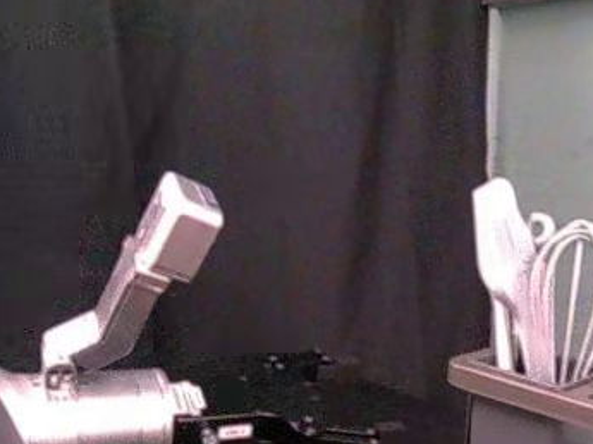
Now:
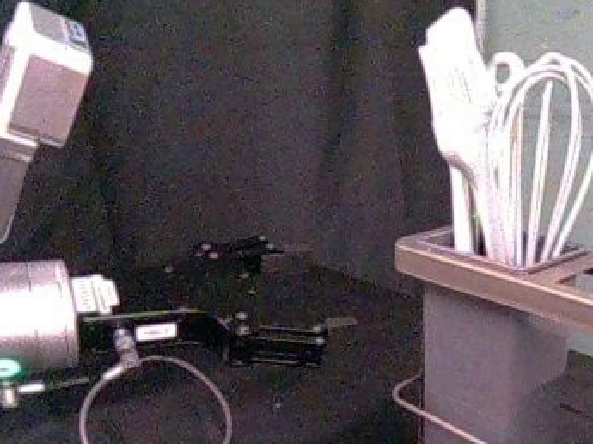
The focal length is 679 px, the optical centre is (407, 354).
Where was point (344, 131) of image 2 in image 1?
[368, 252]
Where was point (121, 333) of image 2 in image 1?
[207, 432]
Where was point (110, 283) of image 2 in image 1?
[197, 388]
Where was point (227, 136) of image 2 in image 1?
[265, 256]
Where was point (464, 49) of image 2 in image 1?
[508, 209]
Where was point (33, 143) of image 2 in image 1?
[167, 279]
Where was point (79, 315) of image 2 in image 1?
[175, 416]
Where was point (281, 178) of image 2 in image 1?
[310, 292]
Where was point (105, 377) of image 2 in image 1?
out of view
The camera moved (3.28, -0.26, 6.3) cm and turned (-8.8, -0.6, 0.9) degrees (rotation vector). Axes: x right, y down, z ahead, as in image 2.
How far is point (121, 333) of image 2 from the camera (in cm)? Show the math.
Same point in image 1: (207, 432)
Lens distortion: small
Corrected for the turn = (207, 432) rotated by (8.8, 0.6, -0.9) degrees = (216, 330)
Disparity in x = 216 - 121 = 95 px
Pixels from centre = 216 - 407 = -191 px
Depth = (focal length * move right - pixels from centre * move ahead) / disparity = (679 * 3.28 - (-191) * 6.3) / 95 = (2227.12 - (-1203.3)) / 95 = 3430.42 / 95 = 36.1 cm
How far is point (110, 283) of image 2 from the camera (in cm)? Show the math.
Same point in image 1: (197, 388)
Lens distortion: small
Corrected for the turn = (197, 388) rotated by (8.8, 0.6, -0.9) degrees = (204, 287)
Disparity in x = 204 - 110 = 94 px
Pixels from centre = 204 - 407 = -203 px
Depth = (focal length * move right - pixels from centre * move ahead) / disparity = (679 * 3.28 - (-203) * 6.3) / 94 = (2227.12 - (-1278.9)) / 94 = 3506.02 / 94 = 37.3 cm
